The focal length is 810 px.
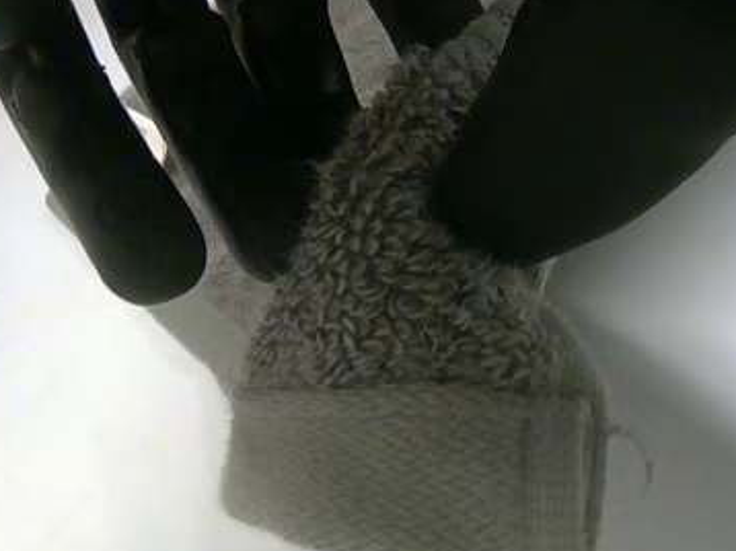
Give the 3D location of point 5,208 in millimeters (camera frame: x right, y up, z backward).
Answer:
(-216, 40, -479)

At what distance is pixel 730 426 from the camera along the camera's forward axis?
174mm

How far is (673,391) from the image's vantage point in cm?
18.4

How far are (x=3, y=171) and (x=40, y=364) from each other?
0.712 ft

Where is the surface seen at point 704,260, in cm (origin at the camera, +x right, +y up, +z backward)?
(8.2, 0.4, -19.7)

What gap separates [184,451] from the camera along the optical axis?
0.877 feet

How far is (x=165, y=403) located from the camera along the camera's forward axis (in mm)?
286

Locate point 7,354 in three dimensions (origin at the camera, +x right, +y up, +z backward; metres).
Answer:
(-0.168, -0.037, -0.373)

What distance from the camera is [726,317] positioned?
0.612 ft

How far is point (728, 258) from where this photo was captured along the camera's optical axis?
0.193 m

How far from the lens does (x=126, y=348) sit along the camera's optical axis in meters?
0.317

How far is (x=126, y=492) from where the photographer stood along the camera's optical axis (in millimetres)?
271

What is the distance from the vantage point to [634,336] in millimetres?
195
